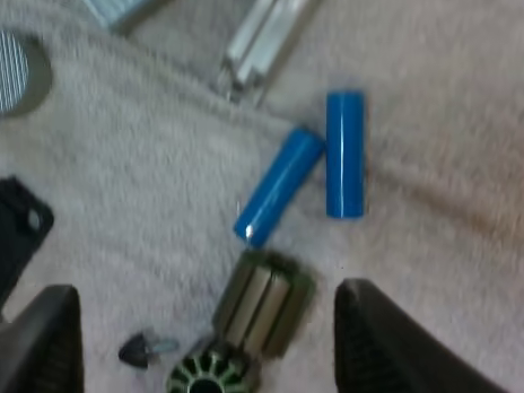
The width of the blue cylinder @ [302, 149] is 0.7 in.
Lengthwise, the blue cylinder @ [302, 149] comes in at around 2.5 in.
